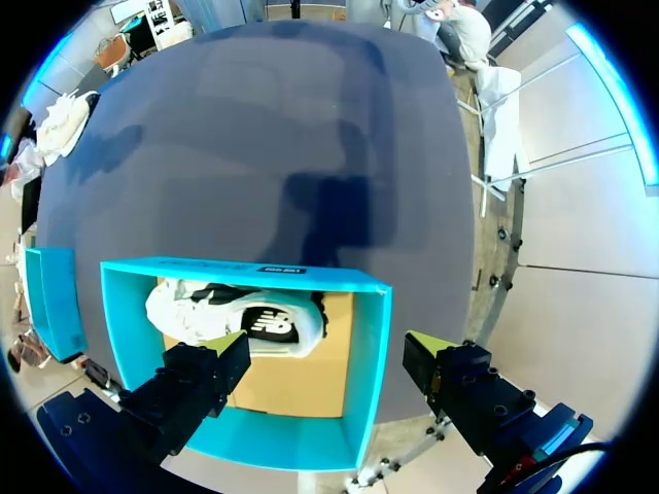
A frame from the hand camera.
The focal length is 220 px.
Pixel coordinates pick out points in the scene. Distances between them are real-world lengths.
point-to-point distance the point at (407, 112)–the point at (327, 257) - 32.0 centimeters
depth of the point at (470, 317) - 118.0 centimeters
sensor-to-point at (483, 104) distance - 107.1 centimeters
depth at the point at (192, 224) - 31.7 centimeters
